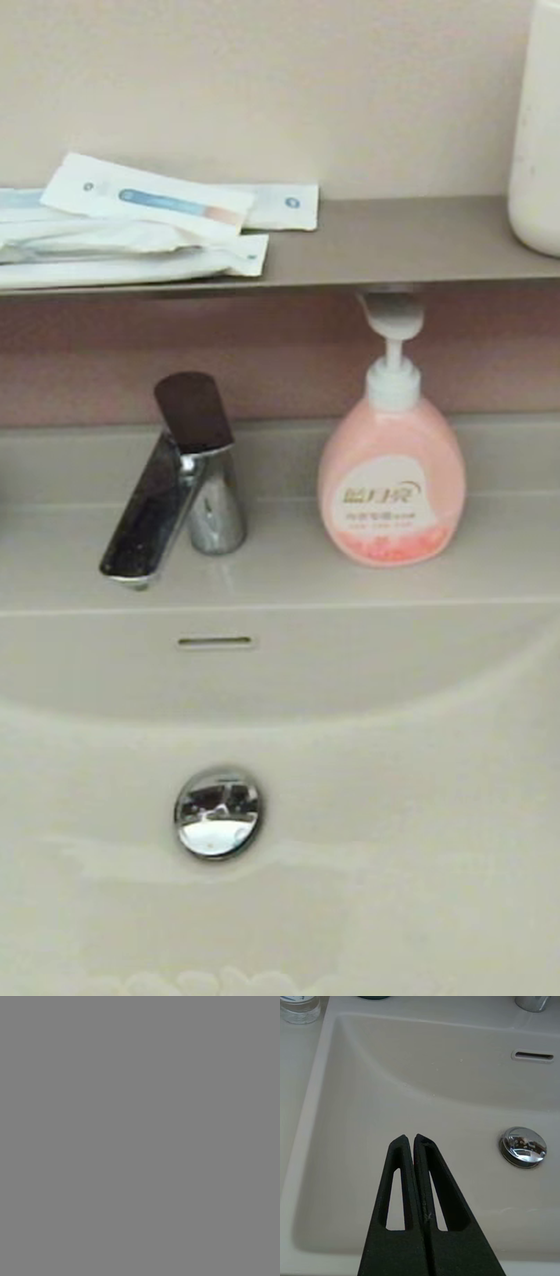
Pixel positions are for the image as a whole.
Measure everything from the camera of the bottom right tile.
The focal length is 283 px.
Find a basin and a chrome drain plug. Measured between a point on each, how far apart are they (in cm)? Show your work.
Basin: pixel (456, 1097), depth ≈ 46.3 cm
Chrome drain plug: pixel (523, 1146), depth ≈ 42.4 cm
Offset in the image plane ≈ 12.4 cm
Depth offset = 46.3 − 42.4 = 3.9 cm
Distance = √(offset in the image plane² + depth offset²) = √(12.4² + 3.9²) = 13.0 cm
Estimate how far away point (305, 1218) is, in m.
0.236
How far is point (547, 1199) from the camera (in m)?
0.395
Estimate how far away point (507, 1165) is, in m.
0.421
